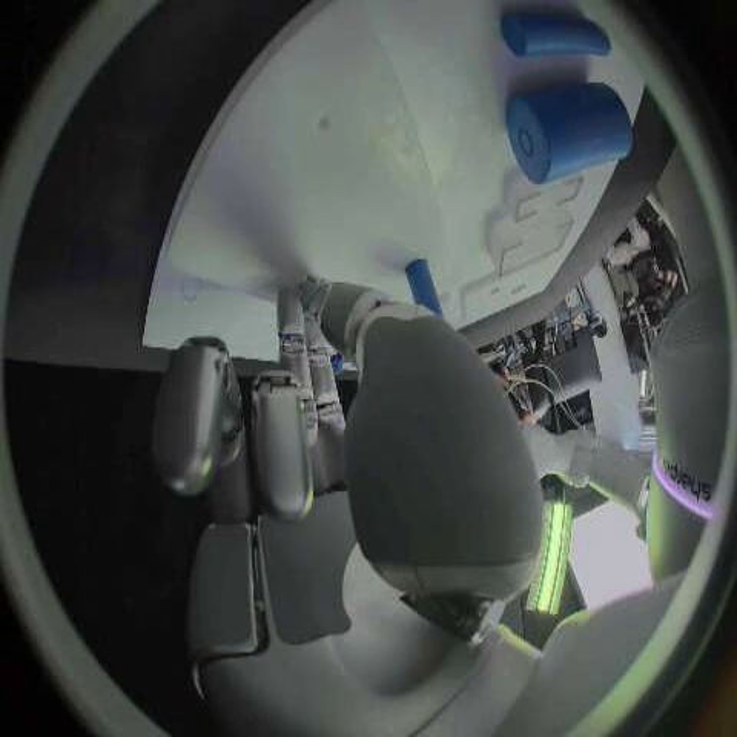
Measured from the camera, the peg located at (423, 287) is 12.5 cm away.
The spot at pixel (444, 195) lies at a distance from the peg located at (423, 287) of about 4.7 cm.
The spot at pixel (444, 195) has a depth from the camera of 9.5 cm.
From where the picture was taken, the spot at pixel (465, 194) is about 9.5 cm away.
